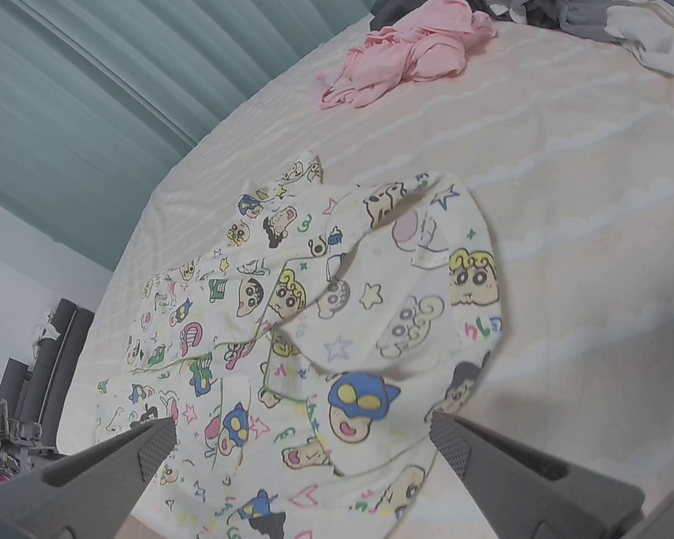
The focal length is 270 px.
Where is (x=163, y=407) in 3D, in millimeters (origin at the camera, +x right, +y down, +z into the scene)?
(-225, 183, 284)

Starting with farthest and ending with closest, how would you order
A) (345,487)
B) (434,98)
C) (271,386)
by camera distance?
(434,98) > (271,386) > (345,487)

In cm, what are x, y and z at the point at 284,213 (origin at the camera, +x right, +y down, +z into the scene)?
(-6.2, -6.8, 32.3)

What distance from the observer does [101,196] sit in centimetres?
146.6

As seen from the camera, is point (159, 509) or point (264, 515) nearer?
point (264, 515)

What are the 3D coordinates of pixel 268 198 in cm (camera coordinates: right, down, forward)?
(-10.5, -11.2, 41.0)

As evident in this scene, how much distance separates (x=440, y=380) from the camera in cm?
13.4

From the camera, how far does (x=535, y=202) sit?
18.6 centimetres

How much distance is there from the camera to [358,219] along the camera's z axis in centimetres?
23.6

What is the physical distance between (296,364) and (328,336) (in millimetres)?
36

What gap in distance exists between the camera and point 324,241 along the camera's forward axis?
0.268 m

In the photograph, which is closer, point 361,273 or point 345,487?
point 345,487

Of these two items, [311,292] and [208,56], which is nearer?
[311,292]

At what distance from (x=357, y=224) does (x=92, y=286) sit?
2728 mm

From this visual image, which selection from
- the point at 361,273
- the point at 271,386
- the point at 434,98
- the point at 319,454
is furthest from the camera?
the point at 434,98

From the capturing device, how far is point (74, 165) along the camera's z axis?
1.235 meters

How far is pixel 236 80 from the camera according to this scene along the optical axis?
1.182 meters

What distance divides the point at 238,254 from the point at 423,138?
28.2 cm

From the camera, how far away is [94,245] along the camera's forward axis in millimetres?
1772

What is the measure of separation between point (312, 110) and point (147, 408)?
62.1 cm

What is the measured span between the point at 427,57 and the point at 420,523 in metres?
0.496

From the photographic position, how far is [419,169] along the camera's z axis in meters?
0.270

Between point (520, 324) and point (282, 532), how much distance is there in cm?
21.5
